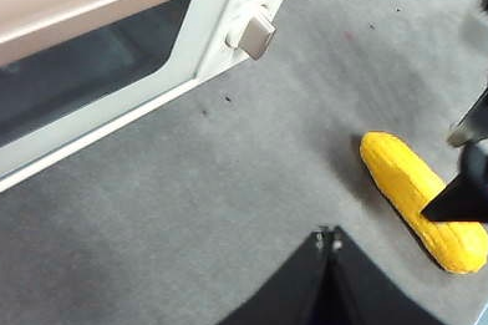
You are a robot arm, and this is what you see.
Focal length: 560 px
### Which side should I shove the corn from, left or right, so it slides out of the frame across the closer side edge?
left

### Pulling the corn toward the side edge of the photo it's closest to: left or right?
right

